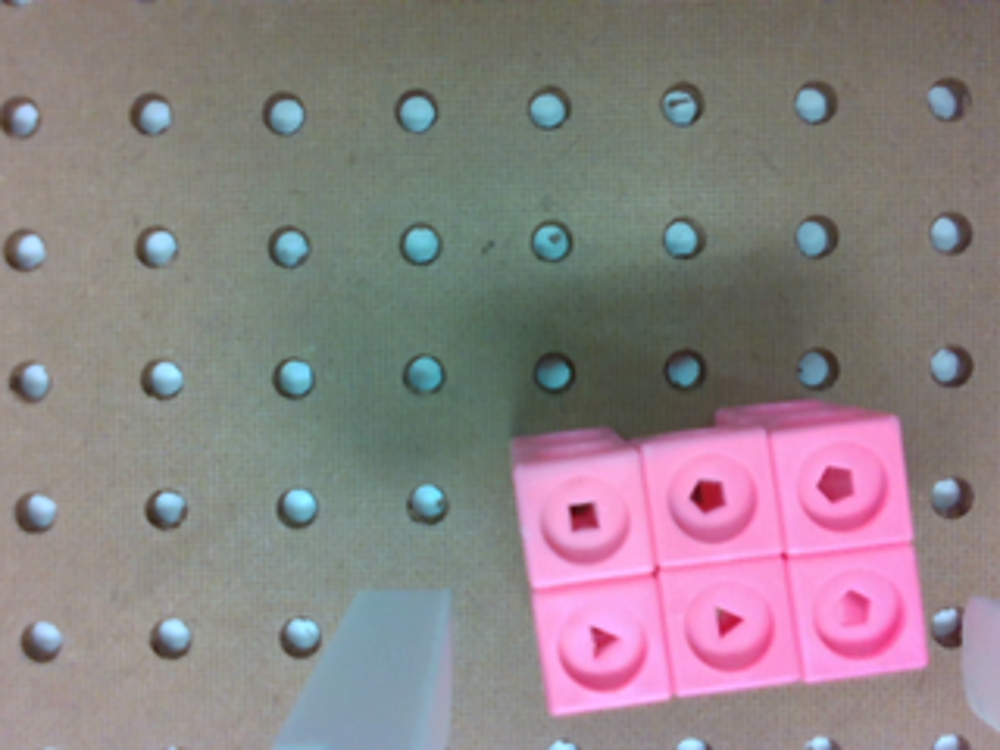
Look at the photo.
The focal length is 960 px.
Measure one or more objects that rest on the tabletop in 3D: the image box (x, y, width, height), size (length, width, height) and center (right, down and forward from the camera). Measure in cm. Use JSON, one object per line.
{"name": "pink plastic cube", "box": [512, 431, 141, 157], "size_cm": [2.0, 1.9, 4.0], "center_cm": [1.3, 2.1, 16.6]}

